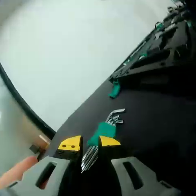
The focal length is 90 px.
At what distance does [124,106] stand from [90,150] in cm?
10.0

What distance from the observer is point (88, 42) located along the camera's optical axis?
524 mm

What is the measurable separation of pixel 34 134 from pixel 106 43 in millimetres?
832

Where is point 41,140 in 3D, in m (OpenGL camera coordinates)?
(-0.383, -0.299, -0.456)

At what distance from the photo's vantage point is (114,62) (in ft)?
1.91

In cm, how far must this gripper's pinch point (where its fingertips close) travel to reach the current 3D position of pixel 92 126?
8.1

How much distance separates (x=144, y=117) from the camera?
0.10 m

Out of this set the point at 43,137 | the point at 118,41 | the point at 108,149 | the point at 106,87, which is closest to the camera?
the point at 108,149

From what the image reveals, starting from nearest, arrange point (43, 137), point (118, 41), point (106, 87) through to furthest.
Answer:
point (106, 87), point (43, 137), point (118, 41)

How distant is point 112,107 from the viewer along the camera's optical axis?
0.20 metres

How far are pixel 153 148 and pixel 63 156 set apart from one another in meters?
0.09

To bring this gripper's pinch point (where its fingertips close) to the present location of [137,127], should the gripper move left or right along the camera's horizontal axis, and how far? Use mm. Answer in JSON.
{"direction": "right", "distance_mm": 66}

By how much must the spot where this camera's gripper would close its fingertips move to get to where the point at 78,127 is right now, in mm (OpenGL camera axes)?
(-49, -49, -144)

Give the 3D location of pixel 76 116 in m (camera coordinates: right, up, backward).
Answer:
(-0.108, -0.093, -0.424)

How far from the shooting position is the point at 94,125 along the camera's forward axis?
0.651ft

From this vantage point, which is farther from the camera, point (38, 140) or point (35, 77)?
point (35, 77)

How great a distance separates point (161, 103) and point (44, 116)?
679 mm

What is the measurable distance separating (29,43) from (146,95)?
82.6 centimetres

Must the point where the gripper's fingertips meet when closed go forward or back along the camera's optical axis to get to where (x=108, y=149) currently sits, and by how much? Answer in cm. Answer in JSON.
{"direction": "back", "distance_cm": 4.8}

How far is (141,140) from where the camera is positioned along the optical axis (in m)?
0.08

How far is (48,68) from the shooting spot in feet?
1.65

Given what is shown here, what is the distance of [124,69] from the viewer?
211mm

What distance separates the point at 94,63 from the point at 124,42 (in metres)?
0.32

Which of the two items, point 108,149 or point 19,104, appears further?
point 19,104

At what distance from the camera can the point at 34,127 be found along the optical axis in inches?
18.51

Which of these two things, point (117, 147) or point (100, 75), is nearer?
point (117, 147)

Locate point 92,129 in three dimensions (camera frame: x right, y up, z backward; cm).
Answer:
(-1.2, -7.2, -19.1)
